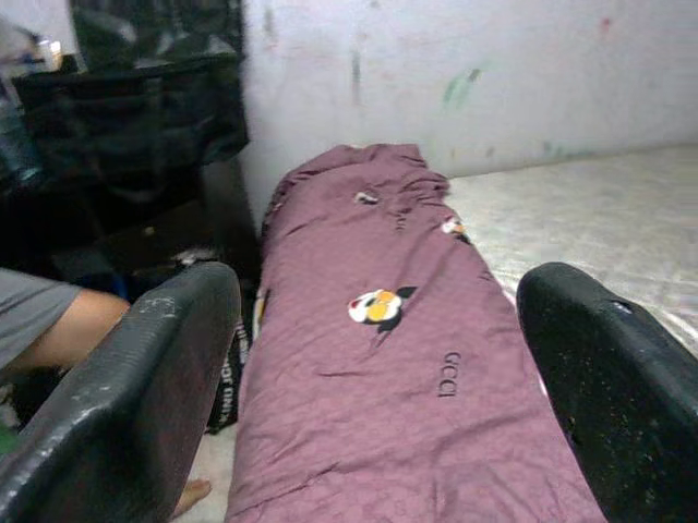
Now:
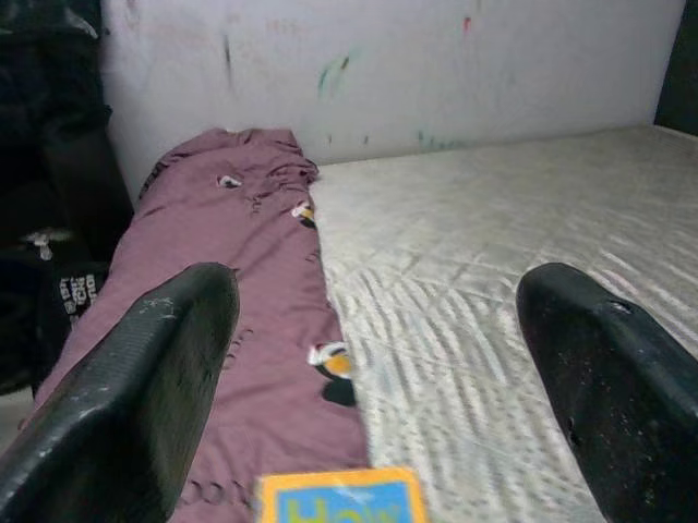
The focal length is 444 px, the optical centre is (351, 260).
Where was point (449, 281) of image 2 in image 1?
[655, 301]
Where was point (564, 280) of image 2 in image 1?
on the gripper
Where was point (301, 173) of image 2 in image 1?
[436, 188]
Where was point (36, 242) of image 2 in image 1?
[184, 260]
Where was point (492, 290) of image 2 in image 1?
out of view
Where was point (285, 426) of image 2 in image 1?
[556, 465]
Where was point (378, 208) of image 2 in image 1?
[530, 223]
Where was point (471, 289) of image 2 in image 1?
[687, 310]
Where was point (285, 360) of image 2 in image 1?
[514, 387]
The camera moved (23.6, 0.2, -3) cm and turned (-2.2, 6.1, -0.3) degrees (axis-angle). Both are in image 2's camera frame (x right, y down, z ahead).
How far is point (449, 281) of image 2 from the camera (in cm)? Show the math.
Match in image 1: (655, 301)
Lens distortion: small
Without the rotation = (655, 301) rotated by (2.2, -6.1, 0.3) degrees = (589, 283)
Disparity in x = 589 - 449 = 140 px
Pixels from centre = 589 - 351 = 238 px
Depth = (focal length * move right - pixels from centre * move ahead) / disparity = (444 * 23.6 - 238 * (-3)) / 140 = (10478.4 - (-714)) / 140 = 11192.4 / 140 = 79.9 cm
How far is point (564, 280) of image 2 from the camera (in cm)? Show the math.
Match in image 1: it moves with the camera, so can't triangulate
Depth by eye ≈ 8.5 cm
